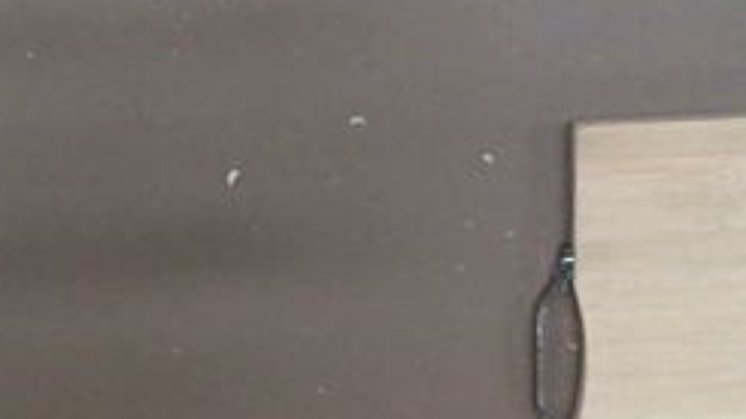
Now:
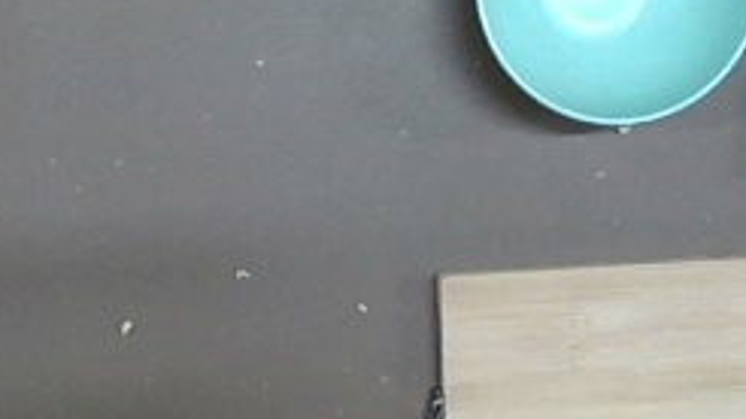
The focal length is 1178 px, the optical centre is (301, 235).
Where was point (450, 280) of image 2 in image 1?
[586, 130]
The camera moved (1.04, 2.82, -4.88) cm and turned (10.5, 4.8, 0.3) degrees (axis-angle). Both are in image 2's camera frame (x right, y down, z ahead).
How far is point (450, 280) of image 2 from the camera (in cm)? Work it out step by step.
Same point in image 1: (586, 130)
Lens distortion: small
With the camera's turn undone = (586, 130) rotated by (-10.5, -4.8, -0.3) degrees = (483, 345)
Shift in y = 345 - 280 = 65 px
Pixels from centre = 345 - 235 = 110 px
Depth = (focal length * move down - pixels from centre * move ahead) / shift = (1178 * 2.82 - 110 * (-4.88)) / 65 = (3321.96 - (-536.8)) / 65 = 3858.76 / 65 = 59.4 cm
